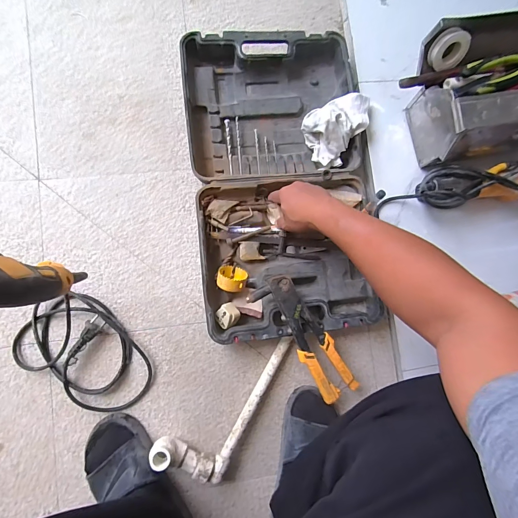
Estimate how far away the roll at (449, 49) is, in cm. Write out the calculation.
Endpoints: (464, 30), (433, 70)
True span ~ 9.5 cm
Span in pixels = sqrt((464 - 433)**2 + (70 - 30)**2) = 51 px
Focal length ~ 320 px
Distance = focal length * true span / span in pixels = 320 * 9.5 / 51 = 59.6 cm
